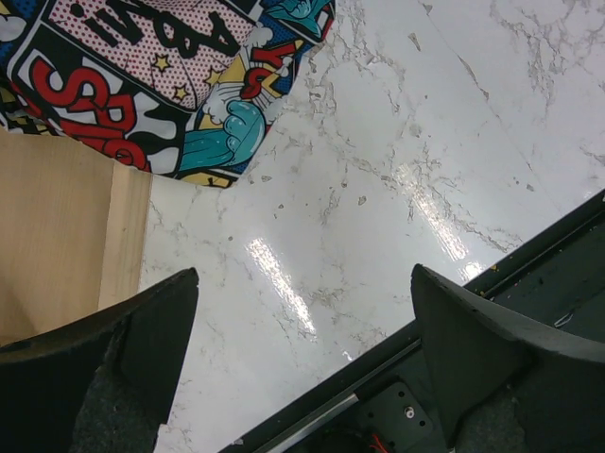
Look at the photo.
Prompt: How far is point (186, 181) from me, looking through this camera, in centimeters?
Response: 36.5 centimeters

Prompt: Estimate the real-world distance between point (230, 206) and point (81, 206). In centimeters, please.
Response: 15.7 centimeters

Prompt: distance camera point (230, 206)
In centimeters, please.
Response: 39.4 centimeters

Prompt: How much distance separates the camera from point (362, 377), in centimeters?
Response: 40.4 centimeters

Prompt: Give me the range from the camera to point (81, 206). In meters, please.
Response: 0.388 meters

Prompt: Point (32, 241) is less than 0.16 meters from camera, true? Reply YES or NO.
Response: NO

